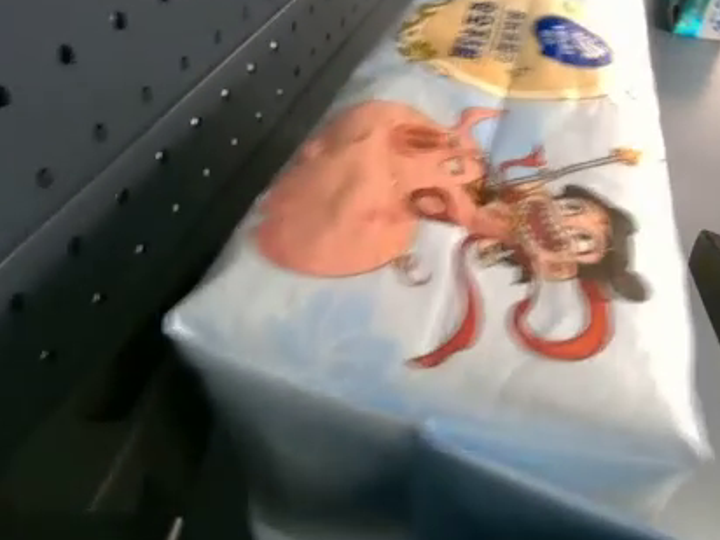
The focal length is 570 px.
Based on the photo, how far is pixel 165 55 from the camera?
0.705 feet

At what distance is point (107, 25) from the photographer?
19.0 cm

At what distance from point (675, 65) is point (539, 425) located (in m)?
0.40

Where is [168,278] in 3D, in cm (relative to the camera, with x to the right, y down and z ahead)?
(-7.2, 0.3, 23.0)

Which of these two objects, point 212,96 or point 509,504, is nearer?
point 509,504

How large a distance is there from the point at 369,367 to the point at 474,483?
0.066 ft

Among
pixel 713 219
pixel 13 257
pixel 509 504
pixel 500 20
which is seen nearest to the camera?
pixel 509 504

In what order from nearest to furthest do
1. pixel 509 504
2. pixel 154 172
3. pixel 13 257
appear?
1. pixel 509 504
2. pixel 13 257
3. pixel 154 172

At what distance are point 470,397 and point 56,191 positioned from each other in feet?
0.50

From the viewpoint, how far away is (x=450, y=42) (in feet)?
0.44

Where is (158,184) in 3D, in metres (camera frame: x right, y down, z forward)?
(-0.072, -0.031, 0.220)

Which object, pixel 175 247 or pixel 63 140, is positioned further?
pixel 175 247

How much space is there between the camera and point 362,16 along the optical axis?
1.293ft

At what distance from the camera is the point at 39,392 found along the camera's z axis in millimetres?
184

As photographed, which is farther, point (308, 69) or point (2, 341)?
point (308, 69)

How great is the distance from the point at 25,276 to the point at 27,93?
0.05 metres

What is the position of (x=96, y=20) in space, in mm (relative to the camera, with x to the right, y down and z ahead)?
(-79, -76, 186)

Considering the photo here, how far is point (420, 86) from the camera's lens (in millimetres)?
122

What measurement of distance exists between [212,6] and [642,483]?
0.23 m

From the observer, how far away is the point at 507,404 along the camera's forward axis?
0.237 ft

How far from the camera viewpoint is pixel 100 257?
7.82 inches

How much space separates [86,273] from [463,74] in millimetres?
136

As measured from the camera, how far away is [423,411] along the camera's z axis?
0.238ft
